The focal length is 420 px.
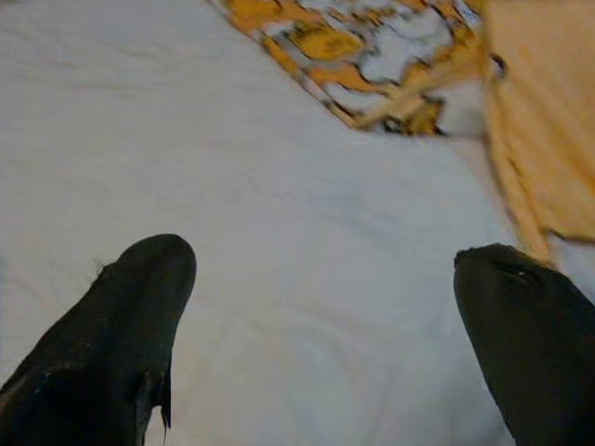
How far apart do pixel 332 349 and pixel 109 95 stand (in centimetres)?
46.6

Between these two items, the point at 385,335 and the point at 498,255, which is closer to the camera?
the point at 498,255

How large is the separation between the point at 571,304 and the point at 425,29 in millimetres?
668

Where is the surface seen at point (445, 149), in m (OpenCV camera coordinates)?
(0.157, -0.077, 0.445)

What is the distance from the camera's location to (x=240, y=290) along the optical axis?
1.070ft

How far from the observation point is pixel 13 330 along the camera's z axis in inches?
11.82

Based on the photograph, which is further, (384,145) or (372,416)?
(384,145)

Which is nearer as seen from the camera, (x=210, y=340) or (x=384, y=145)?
(x=210, y=340)

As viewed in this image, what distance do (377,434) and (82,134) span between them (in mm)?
452

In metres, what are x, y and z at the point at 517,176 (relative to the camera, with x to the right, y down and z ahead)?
(0.200, -0.042, 0.383)

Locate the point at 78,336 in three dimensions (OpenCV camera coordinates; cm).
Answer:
(-3.3, 1.7, 6.1)

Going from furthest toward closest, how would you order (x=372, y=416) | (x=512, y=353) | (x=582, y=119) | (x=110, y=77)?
1. (x=110, y=77)
2. (x=582, y=119)
3. (x=372, y=416)
4. (x=512, y=353)

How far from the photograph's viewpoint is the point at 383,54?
592 millimetres

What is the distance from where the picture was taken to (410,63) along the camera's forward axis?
1.859 ft

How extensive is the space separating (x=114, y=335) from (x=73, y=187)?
414mm

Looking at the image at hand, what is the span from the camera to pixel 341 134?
47.1 cm

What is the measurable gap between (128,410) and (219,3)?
0.859 m

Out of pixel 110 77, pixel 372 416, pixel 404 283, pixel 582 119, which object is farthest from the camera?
pixel 110 77

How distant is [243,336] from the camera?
0.300m

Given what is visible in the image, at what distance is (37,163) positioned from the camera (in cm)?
45.4

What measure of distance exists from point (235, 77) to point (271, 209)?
0.908 feet

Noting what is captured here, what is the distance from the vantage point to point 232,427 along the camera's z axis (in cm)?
26.2

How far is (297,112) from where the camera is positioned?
508mm
